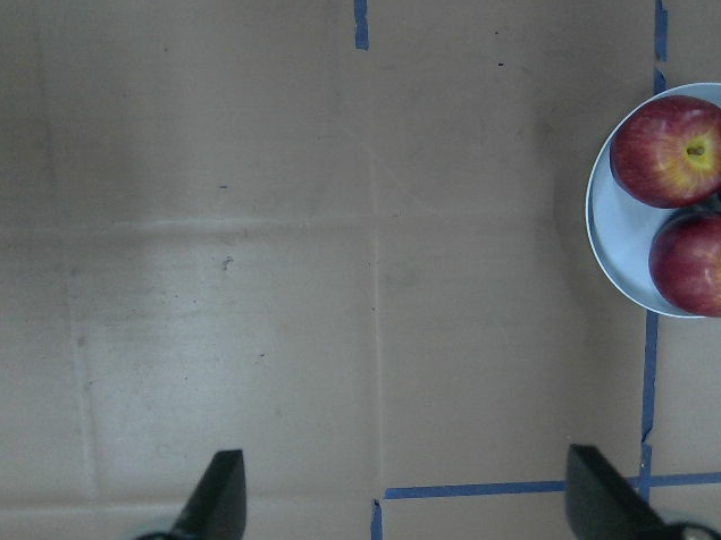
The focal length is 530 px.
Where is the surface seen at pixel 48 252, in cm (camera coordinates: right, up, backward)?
(-25.3, 1.4, -42.8)

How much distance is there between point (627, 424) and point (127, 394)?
0.43 metres

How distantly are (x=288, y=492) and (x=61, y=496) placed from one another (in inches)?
7.76

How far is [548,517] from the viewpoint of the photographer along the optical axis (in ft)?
1.53

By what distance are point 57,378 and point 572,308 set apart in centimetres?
43.6

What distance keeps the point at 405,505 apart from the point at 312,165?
30.4 cm

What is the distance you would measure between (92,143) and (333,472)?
1.103ft

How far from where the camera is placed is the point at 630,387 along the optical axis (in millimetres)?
452

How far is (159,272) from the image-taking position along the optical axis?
17.02 inches

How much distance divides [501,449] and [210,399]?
254 millimetres

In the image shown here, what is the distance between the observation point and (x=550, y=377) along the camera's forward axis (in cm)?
45.0

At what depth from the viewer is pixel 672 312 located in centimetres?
42.2

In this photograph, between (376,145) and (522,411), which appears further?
(522,411)

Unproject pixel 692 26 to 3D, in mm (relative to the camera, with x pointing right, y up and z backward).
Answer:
(262, 192, -412)

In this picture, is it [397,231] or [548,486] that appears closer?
[397,231]

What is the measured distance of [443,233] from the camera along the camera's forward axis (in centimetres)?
43.2

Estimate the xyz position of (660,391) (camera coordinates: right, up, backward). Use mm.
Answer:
(259, -105, -453)

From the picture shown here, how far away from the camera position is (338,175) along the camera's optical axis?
42.4 centimetres

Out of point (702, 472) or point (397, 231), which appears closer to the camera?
point (397, 231)

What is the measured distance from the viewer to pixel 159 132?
0.42 metres

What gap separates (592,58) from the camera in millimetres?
415
